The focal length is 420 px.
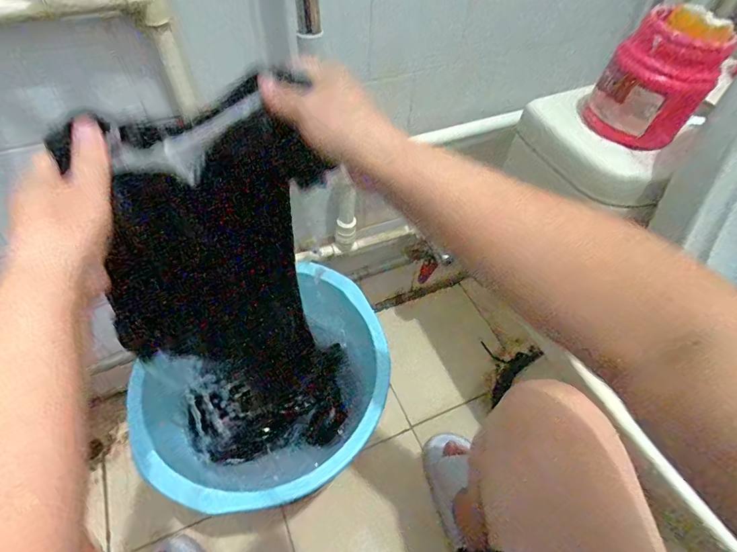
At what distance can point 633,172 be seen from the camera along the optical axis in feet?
1.563

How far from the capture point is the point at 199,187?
1.109 feet

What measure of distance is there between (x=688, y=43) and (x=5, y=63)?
0.665 meters

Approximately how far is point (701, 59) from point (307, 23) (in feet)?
1.254

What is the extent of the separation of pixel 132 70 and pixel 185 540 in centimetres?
75.8

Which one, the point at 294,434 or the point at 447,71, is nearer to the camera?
the point at 294,434

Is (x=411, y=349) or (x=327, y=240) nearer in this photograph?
(x=327, y=240)

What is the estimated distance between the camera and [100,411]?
864mm

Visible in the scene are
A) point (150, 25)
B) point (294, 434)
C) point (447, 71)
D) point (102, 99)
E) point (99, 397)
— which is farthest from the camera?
point (99, 397)

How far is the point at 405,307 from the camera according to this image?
3.578ft

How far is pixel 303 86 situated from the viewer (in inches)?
11.76

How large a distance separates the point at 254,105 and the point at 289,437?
0.474m

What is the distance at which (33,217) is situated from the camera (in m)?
0.237

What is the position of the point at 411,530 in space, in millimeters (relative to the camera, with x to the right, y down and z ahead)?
(82, 484, 796)

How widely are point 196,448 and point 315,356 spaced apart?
0.672 feet

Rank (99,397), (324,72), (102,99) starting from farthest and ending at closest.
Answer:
(99,397)
(102,99)
(324,72)

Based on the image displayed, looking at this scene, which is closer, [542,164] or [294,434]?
[542,164]

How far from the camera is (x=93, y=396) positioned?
0.874 meters

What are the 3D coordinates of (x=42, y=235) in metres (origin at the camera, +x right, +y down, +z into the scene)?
(-0.180, -0.022, 0.231)

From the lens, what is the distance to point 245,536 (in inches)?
30.39

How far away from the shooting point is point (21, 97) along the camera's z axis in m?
0.453

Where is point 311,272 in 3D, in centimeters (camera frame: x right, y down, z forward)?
(-9.2, -0.6, 67.6)

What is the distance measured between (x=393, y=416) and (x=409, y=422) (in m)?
0.036
